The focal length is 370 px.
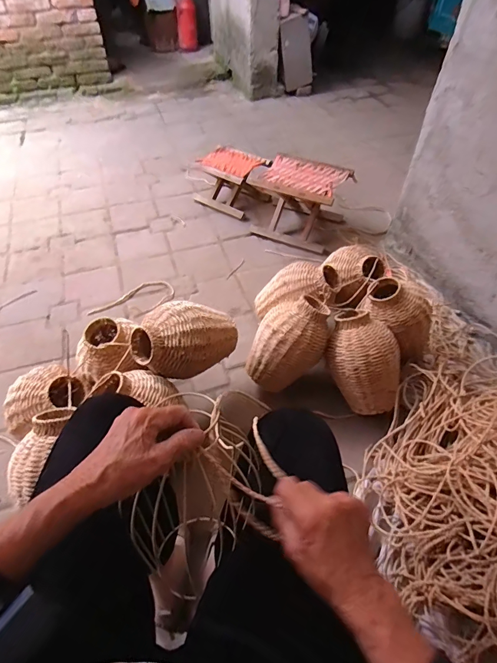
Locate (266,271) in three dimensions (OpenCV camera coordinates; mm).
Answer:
(68, -226, 1410)

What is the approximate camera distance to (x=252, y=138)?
7.906 ft

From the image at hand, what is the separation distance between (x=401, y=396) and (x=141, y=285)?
93.9 centimetres

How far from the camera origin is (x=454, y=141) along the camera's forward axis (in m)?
1.112

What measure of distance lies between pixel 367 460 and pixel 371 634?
2.075 ft

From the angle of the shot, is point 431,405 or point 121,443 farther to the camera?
point 431,405

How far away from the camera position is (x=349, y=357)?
0.901 metres

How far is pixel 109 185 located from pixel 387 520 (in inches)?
70.77

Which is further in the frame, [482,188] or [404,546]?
[482,188]

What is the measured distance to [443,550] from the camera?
29.28 inches

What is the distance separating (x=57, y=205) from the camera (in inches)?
67.88

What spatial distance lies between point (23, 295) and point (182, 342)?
87.1 cm

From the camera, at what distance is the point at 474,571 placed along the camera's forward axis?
2.270 ft

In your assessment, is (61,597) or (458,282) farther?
(458,282)

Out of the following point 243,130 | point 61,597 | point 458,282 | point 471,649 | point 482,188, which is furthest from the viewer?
point 243,130

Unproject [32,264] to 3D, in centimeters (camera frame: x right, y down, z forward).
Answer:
(-83.5, -25.8, 143.8)

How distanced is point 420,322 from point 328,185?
67.8 cm

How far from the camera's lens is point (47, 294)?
1.318 m

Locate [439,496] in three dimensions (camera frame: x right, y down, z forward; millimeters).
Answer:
(396, 341, 772)

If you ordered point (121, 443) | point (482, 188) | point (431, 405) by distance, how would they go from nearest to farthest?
point (121, 443)
point (431, 405)
point (482, 188)

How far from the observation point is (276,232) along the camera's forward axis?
1.554 m

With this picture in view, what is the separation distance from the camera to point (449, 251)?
124.0 cm

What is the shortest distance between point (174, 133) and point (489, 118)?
5.902 feet
